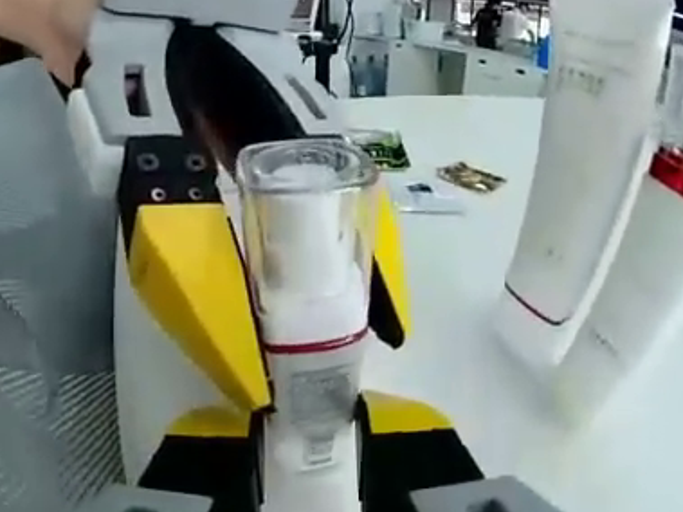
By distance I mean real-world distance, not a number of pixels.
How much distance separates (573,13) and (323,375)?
0.542 feet

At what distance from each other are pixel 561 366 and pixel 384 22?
4392 mm

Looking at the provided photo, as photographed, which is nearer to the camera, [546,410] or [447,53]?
[546,410]

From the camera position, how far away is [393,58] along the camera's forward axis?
3.460 metres

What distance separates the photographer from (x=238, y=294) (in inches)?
3.07

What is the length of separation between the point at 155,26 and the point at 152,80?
1.23 inches

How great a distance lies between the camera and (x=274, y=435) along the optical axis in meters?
0.101

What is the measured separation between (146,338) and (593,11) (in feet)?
0.879

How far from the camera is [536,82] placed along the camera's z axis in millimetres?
2231

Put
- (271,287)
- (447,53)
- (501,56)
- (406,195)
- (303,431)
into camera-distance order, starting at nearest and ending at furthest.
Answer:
1. (271,287)
2. (303,431)
3. (406,195)
4. (501,56)
5. (447,53)

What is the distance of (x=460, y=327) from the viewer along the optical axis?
0.683 feet

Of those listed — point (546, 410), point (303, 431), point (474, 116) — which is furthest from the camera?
point (474, 116)

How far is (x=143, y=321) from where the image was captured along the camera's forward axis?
0.648 ft

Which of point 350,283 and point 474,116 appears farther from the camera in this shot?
point 474,116

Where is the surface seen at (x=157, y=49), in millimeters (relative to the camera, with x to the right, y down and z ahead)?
(-59, -67, 100)

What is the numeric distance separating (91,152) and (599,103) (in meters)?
0.175

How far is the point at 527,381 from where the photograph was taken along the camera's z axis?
174 millimetres

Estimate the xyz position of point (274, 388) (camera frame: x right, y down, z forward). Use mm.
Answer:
(-16, 34, 91)

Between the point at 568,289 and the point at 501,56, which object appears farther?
the point at 501,56

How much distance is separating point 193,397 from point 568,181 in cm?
19.3

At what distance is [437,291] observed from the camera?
0.234 meters

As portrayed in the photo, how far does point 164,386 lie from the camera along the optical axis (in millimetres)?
163

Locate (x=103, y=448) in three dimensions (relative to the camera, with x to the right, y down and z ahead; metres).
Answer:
(-0.112, 0.096, 0.140)
